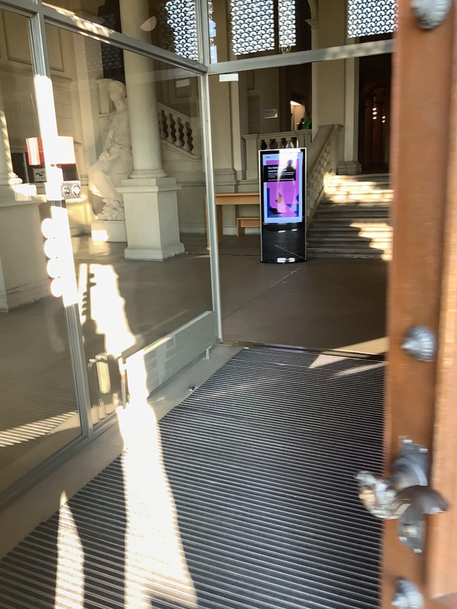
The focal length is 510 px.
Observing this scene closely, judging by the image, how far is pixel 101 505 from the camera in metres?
2.41

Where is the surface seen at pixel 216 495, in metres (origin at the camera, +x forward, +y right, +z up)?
(2.47, -0.06, -0.92)

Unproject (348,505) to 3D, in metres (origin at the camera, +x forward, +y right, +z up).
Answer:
(2.36, 0.55, -0.92)

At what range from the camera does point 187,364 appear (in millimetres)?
4089

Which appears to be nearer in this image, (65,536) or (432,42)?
(432,42)

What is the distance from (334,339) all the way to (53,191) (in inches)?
110

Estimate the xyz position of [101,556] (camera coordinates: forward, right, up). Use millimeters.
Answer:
(2110, -521, -1031)

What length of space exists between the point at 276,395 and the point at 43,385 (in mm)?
1754

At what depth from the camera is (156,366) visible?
3623 mm

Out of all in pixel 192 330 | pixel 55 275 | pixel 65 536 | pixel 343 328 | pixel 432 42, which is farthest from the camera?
pixel 343 328

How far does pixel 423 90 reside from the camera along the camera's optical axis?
0.76 metres

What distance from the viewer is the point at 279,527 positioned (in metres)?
2.24

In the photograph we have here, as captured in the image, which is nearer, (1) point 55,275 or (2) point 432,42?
(2) point 432,42

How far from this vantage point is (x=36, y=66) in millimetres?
2503

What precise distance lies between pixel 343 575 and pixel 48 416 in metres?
2.17

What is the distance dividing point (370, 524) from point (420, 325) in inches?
65.4

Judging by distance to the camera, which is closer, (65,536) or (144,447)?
(65,536)

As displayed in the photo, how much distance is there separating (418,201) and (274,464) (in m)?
2.17

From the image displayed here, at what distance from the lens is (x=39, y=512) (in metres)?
2.39

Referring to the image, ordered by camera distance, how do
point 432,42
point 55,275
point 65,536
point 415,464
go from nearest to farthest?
point 432,42, point 415,464, point 65,536, point 55,275

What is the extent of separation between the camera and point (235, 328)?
497cm

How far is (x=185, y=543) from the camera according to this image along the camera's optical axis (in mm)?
2168

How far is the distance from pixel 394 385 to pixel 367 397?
268 cm
